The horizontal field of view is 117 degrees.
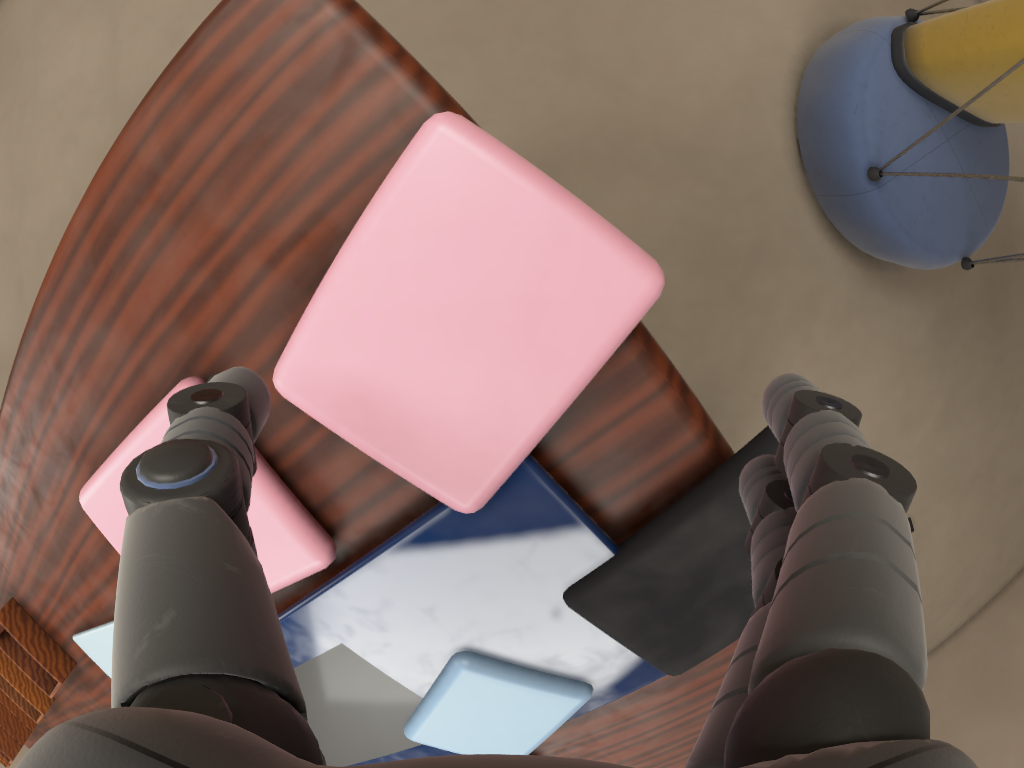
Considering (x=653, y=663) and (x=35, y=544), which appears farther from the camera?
(x=35, y=544)

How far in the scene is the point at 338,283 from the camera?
8.19 inches

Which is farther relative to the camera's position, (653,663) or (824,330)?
(824,330)

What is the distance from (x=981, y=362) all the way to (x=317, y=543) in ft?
5.361

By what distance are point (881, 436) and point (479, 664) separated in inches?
49.71

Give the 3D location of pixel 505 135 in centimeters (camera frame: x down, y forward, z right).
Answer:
(-46.8, 86.4, -1.2)

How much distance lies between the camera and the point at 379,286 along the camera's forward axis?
0.208m

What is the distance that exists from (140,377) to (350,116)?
203mm

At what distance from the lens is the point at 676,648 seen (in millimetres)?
287

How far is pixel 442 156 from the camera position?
7.42 inches

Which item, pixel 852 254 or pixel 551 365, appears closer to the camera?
pixel 551 365

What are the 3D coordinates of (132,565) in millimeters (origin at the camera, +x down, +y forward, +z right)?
(29, 60, -60)

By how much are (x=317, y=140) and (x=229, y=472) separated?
0.183m

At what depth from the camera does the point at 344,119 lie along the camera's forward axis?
20.4 cm

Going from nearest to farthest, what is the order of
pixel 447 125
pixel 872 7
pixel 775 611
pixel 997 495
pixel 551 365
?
pixel 775 611 < pixel 447 125 < pixel 551 365 < pixel 872 7 < pixel 997 495

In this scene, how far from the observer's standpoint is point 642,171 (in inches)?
34.66

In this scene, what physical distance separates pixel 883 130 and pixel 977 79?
219mm

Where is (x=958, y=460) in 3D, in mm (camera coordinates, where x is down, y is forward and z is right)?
(236, 1095, 1376)

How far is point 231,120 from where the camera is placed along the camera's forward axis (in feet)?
0.661

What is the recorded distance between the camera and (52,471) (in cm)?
28.3

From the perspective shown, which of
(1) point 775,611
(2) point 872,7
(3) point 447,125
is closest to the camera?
(1) point 775,611

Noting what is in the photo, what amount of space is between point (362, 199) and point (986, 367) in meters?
1.644

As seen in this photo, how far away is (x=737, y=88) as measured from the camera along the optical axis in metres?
0.808
